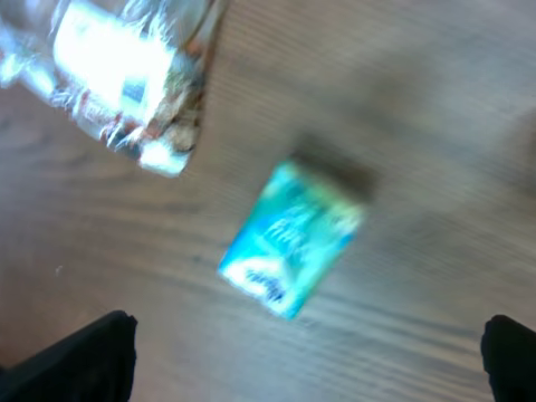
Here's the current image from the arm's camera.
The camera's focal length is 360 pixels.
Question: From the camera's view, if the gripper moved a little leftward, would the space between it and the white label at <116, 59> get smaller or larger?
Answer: Smaller

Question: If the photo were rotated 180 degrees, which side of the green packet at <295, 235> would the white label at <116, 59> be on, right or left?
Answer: Right

